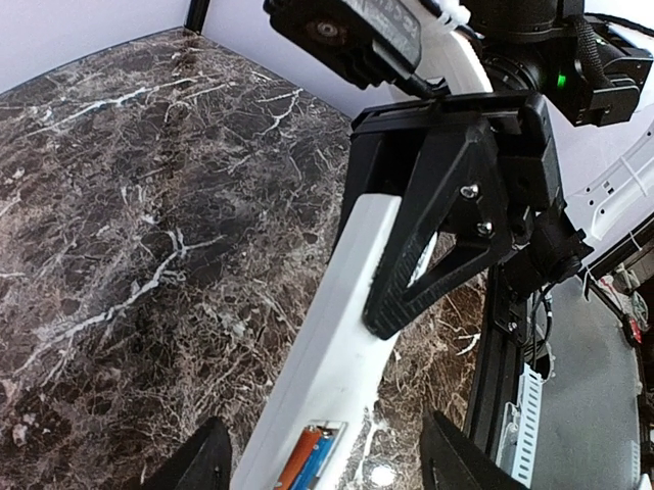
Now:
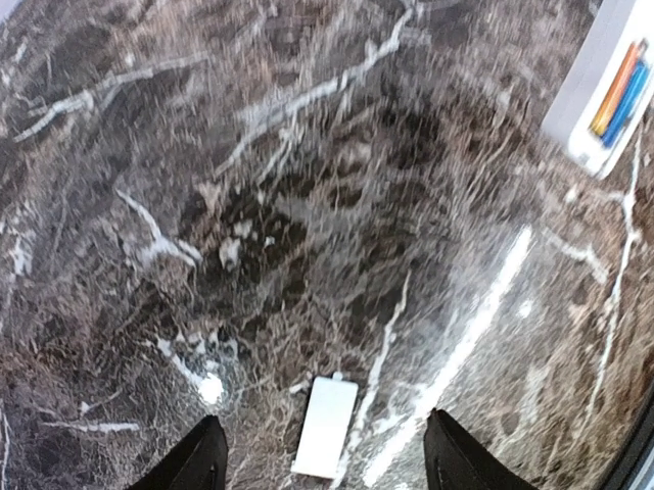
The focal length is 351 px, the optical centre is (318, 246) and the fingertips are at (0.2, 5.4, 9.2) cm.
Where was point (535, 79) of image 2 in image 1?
[274, 308]
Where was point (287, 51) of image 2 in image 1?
[75, 282]
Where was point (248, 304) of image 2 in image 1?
[31, 474]
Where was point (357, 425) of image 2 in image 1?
out of view
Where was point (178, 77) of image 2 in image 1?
[0, 287]
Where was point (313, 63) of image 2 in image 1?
[91, 295]
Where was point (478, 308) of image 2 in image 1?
out of view
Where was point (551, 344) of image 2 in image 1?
out of view
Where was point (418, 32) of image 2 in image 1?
[175, 274]
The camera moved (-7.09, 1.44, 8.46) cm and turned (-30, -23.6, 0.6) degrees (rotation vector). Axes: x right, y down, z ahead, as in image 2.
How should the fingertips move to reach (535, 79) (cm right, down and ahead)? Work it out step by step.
In image 1: (274, 308)
Lens distortion: too large to triangulate
Depth: about 20.5 cm
Right of the camera: about 16.1 cm
Down from the camera: about -12.4 cm
From the fingertips = (right, down, depth) - fingertips = (16.1, -12.4, 20.5) - (0.2, 5.4, 9.2) = (15.9, -17.8, 11.3) cm
Is that point where the fingertips would close? no
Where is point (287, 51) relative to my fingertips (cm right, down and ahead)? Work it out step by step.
In image 1: (75, 282)
Lens distortion: too large to triangulate
Depth: about 20.2 cm
Right of the camera: about -2.0 cm
Down from the camera: about -12.6 cm
From the fingertips = (right, down, depth) - fingertips = (-2.0, -12.6, 20.2) - (0.2, 5.4, 9.2) = (-2.2, -18.0, 11.0) cm
Is that point where the fingertips would close? no
